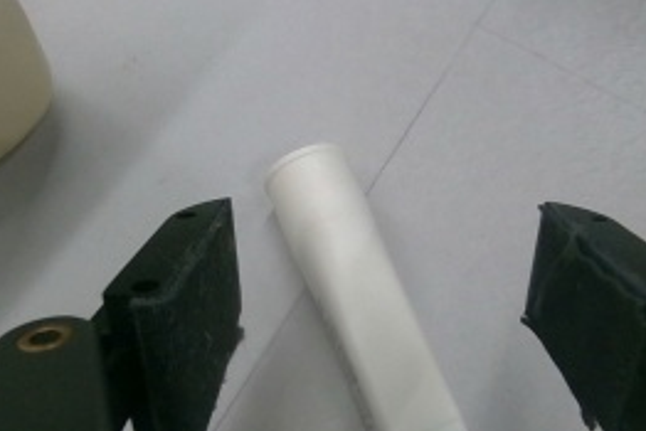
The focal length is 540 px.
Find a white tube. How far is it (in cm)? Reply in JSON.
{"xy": [412, 419], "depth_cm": 12.1}
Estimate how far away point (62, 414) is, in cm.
6.2
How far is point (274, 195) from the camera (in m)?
0.143
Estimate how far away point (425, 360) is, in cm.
12.6
